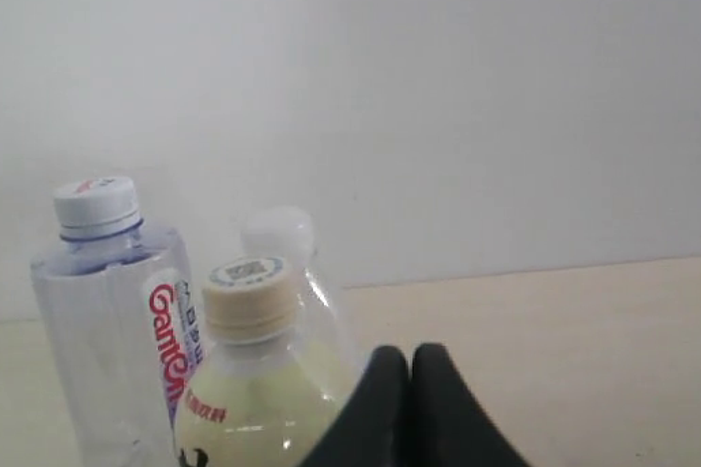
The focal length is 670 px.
What's the gripper-frame vertical offset between the gripper's line and the tea bottle @ <255, 406>?
Answer: Roughly 6.1 cm down.
Compute the distance along the gripper's forward axis from the finger tips to the bluish bottle @ <110, 350>.
Answer: Around 14.2 cm to go.
The tea bottle @ <255, 406>, left of the hand or right of it?
Answer: Left for the tea bottle @ <255, 406>.
Moving forward 20 cm along where it's aimed, does the hand stay short of the tea bottle @ <255, 406>?
Answer: No.
With respect to the gripper, is the bluish bottle @ <110, 350> located on the left or on the right?
Answer: Should be left.
